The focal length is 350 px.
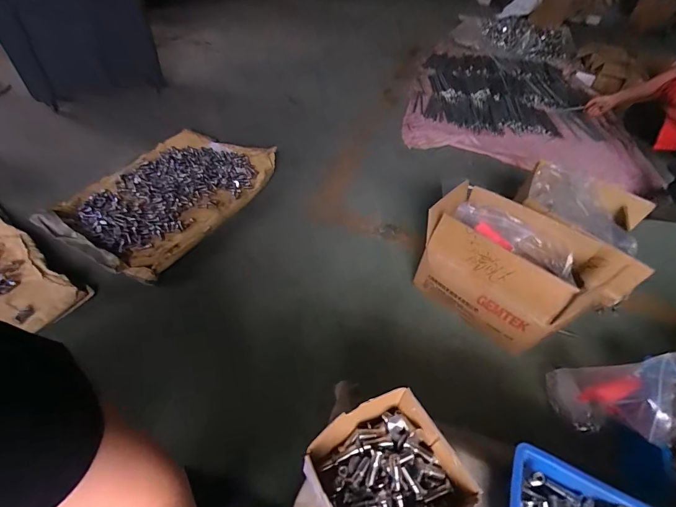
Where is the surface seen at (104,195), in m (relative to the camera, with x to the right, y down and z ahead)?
(-0.841, -0.209, 1.249)

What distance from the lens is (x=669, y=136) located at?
138.4 cm

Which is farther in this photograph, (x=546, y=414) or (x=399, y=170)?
(x=399, y=170)

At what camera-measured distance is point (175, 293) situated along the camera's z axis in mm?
1008

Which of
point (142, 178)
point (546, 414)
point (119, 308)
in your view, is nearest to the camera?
point (546, 414)

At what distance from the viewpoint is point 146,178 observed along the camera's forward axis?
52.34 inches

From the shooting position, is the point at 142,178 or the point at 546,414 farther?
the point at 142,178

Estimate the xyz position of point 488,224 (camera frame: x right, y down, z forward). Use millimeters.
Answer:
(410, -80, 945)

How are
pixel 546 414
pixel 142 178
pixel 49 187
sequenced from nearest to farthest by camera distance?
pixel 546 414 → pixel 142 178 → pixel 49 187

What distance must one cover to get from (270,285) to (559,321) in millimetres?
790

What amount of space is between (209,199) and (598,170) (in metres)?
1.80

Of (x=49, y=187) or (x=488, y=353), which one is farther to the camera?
(x=49, y=187)

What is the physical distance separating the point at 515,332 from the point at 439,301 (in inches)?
8.13

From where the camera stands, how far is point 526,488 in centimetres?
40.1

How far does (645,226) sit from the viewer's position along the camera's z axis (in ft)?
4.67

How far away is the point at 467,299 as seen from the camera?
0.91 meters

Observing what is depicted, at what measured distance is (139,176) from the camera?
1.33m

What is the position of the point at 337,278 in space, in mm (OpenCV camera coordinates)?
(-3, 82, 1134)

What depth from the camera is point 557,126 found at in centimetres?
215.4

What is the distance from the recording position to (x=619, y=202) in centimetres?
104.2

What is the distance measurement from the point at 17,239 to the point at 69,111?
114.1cm

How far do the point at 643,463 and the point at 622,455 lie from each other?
0.112ft

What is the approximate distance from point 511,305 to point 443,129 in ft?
4.26
